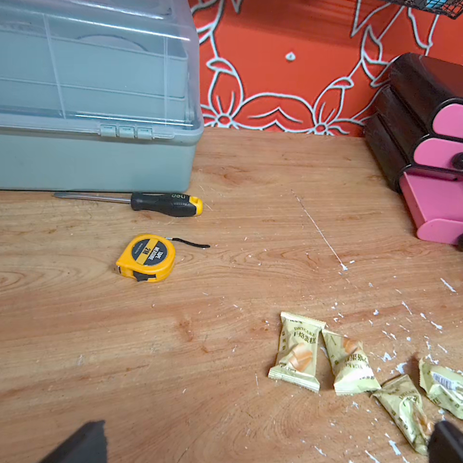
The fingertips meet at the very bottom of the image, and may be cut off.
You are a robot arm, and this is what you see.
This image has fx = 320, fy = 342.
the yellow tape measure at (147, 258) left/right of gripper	left
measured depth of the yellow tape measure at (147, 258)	15.0 inches
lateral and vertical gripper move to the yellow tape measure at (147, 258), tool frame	left 5.3 inches and down 3.5 inches
